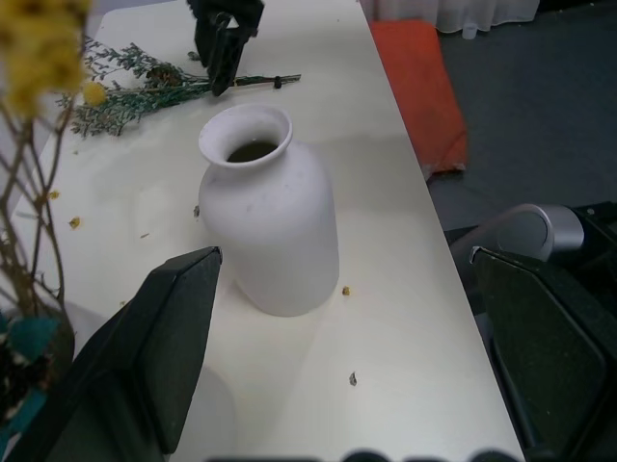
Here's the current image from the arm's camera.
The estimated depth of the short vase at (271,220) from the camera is 7.5 inches.
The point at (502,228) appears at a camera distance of 16.9 inches.
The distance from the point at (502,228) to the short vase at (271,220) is 13.3 inches.
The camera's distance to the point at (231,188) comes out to 7.4 inches.
